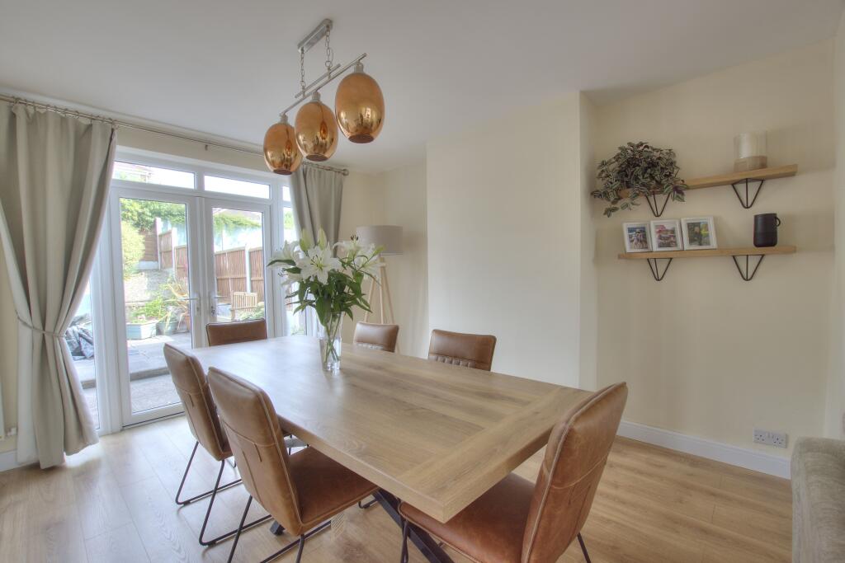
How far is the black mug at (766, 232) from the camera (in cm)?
207.6
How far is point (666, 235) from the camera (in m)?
2.39
